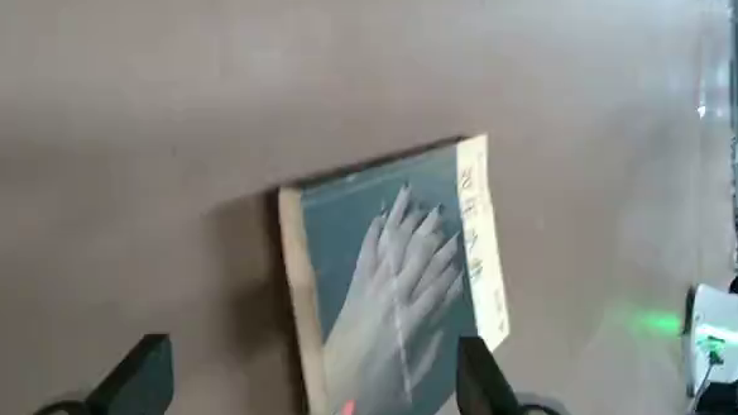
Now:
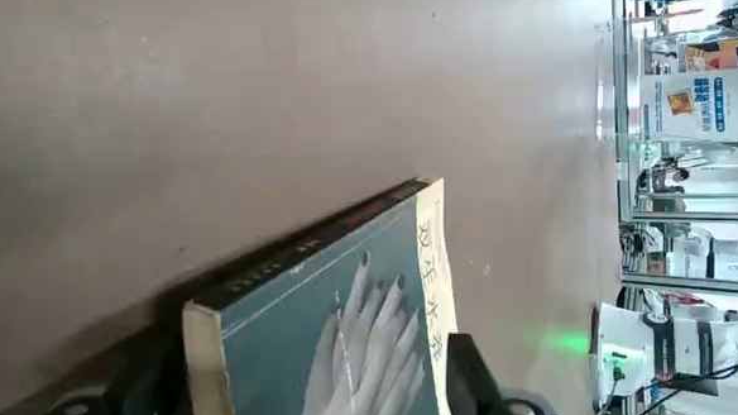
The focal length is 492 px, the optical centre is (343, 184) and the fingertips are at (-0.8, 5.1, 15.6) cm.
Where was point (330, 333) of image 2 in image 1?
[376, 227]
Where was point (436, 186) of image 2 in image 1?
[478, 141]
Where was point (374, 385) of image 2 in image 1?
[414, 277]
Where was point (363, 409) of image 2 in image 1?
[403, 291]
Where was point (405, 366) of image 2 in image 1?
[442, 273]
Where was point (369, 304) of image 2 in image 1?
[410, 218]
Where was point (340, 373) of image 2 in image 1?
[383, 258]
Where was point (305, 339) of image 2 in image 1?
[357, 226]
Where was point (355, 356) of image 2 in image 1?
[397, 250]
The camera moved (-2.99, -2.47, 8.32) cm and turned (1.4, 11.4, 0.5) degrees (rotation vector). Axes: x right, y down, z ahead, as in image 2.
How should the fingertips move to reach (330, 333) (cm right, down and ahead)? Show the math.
Same point in image 1: (376, 227)
Lens distortion: small
Corrected for the turn = (376, 227) rotated by (-1.4, -11.4, -0.5) degrees = (278, 240)
Shift in y = 240 - 333 = -93 px
Pixels from centre = 240 - 184 = 56 px
Depth = (focal length * move down - pixels from centre * move ahead) / shift = (492 * (-2.47) - 56 * 8.32) / (-93) = (-1215.24 - 465.92) / (-93) = -1681.16 / (-93) = 18.1 cm
Right of the camera = (x - centre x) * depth / focal length = (330 - 343) * 18.1 / 492 = -0.5 cm
Down from the camera = (y - centre y) * depth / focal length = (333 - 184) * 18.1 / 492 = 5.5 cm
Offset = (right, down, depth) - fingertips = (-0.5, 5.5, 18.1) - (-0.8, 5.1, 15.6) = (0.3, 0.4, 2.5) cm
Between the fingers? no
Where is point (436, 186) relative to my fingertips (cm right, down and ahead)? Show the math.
Same point in image 1: (478, 141)
Lens distortion: small
Corrected for the turn = (478, 141) rotated by (-1.4, -11.4, -0.5) degrees = (376, 154)
Shift in x = 376 - 436 = -60 px
Pixels from centre = 376 - 343 = 33 px
Depth = (focal length * move right - pixels from centre * move ahead) / shift = (492 * (-2.99) - 33 * 8.32) / (-60) = (-1471.08 - 274.56) / (-60) = -1745.64 / (-60) = 29.1 cm
Right of the camera = (x - centre x) * depth / focal length = (436 - 343) * 29.1 / 492 = 5.5 cm
Down from the camera = (y - centre y) * depth / focal length = (186 - 184) * 29.1 / 492 = 0.1 cm
Offset = (right, down, depth) - fingertips = (5.5, 0.1, 29.1) - (-0.8, 5.1, 15.6) = (6.3, -5.0, 13.5) cm
Between the fingers? no
